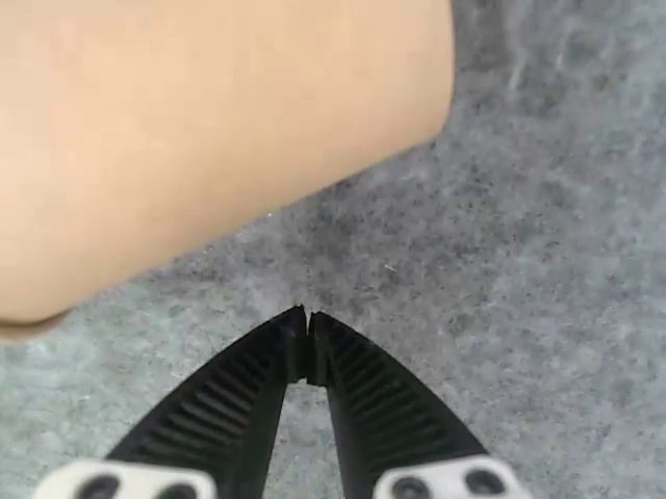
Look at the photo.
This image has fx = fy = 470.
viewer distance to pixel [378, 116] = 80 mm
viewer distance to pixel [267, 313] = 136 mm
estimated depth of pixel [483, 256] = 135 mm
pixel [176, 452] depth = 80 mm
pixel [514, 427] z distance from camera = 150 mm
